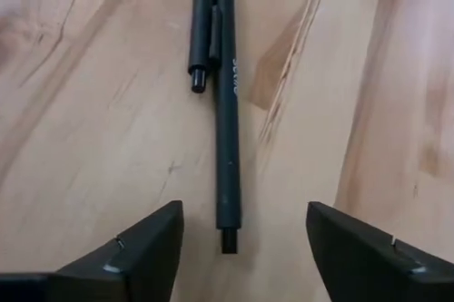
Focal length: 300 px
[request] For the black pen, give the up-or-down offset from the gripper's boresight in the wrist image.
[reply] The end-effector-frame vertical offset from the gripper line to the black pen comes out to 59 millimeters up.
[request] Which side of the fingers is the black pen on, and how far over?
[reply] Seen from the wrist camera, the black pen is offset from the fingertips by 15 millimeters to the left.
[request] Given the gripper's current pointing direction, how far ahead of the fingertips is the black pen?
[reply] The fingertips would come level with the black pen after a forward move of 40 millimeters.
